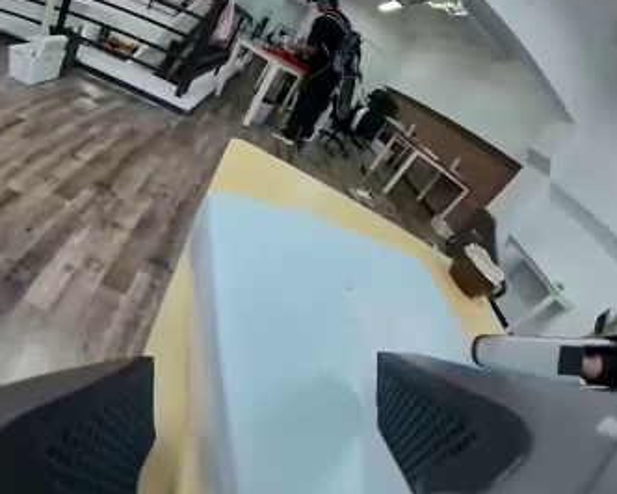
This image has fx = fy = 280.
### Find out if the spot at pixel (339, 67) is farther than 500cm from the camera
Nope.

